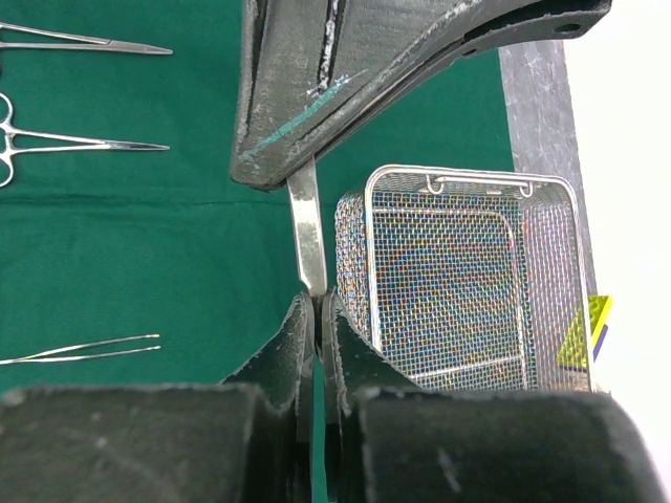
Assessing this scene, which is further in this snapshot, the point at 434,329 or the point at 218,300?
the point at 434,329

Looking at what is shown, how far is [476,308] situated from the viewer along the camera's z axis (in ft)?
1.53

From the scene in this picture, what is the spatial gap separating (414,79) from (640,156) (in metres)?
0.54

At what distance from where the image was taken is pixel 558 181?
44.3 centimetres

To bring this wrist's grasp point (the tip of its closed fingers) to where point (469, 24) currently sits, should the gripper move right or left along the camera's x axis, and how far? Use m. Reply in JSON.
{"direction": "right", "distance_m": 0.039}

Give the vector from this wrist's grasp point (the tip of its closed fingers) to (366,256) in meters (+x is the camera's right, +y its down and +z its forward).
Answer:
(0.028, -0.014, 0.185)

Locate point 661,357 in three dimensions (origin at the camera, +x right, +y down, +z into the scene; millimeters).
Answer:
(386, 126, 542)

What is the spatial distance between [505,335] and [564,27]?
0.39 m

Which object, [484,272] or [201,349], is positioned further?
[484,272]

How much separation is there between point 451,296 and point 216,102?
0.923 feet

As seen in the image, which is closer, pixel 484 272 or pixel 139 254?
pixel 139 254

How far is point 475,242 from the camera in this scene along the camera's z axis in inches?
18.66

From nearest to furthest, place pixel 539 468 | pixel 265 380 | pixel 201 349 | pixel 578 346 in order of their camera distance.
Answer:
pixel 539 468, pixel 265 380, pixel 201 349, pixel 578 346

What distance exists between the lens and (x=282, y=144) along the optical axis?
130mm

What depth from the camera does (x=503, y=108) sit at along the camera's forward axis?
0.52 metres

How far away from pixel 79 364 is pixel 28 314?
0.04 meters

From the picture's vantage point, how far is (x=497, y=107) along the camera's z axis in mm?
513

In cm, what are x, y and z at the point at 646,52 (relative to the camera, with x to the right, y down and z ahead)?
(36.6, -23.4, 53.9)

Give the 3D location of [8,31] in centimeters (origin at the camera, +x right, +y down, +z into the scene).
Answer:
(-21.8, -14.7, 29.5)

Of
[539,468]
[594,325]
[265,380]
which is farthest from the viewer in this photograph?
[594,325]

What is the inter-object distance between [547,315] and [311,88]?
0.48m

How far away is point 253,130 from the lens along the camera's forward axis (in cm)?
13.0

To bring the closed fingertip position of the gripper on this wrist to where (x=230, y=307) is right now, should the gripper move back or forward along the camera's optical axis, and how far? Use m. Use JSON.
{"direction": "forward", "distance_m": 0.197}

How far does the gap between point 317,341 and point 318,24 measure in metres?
0.08

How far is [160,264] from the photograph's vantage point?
325 mm

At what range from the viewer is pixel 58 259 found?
0.967 ft

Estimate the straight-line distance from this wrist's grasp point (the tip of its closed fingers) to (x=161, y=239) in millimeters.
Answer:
217
